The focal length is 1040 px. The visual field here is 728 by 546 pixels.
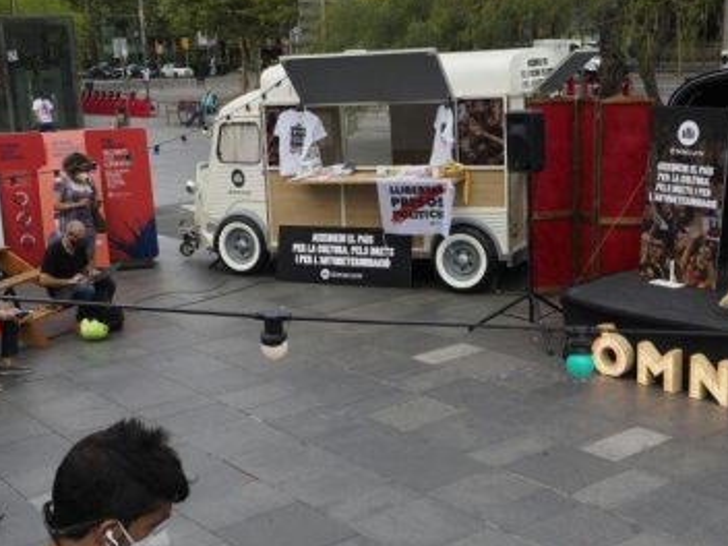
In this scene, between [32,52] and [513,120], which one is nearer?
[513,120]

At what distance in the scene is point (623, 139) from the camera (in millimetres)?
12075

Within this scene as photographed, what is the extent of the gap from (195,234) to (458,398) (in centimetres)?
755

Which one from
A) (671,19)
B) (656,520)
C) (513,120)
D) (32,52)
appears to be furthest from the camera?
(32,52)

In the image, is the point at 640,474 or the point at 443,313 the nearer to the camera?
the point at 640,474

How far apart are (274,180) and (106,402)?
5.50 metres

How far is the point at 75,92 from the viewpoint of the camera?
114 feet

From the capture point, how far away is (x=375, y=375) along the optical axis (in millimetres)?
10740

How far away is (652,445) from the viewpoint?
28.0ft

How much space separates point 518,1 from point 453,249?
11.2m

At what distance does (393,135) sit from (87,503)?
1262 cm

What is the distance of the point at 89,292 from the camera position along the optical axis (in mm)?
11864

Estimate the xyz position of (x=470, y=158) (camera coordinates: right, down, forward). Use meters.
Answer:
(1.38, -1.47, 13.55)

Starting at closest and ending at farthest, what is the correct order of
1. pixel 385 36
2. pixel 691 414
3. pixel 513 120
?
1. pixel 691 414
2. pixel 513 120
3. pixel 385 36

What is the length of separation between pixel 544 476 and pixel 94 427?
13.7 feet

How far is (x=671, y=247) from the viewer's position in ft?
37.1

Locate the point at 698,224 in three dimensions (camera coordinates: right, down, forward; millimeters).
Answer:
(3520, -506, 10959)

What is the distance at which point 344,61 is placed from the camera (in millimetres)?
13880

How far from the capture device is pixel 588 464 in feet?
26.8

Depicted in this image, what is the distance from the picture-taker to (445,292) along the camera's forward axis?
1396cm

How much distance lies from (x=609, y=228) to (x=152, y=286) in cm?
652

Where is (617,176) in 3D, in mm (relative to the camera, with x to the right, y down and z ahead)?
(2961, -1113, 12209)
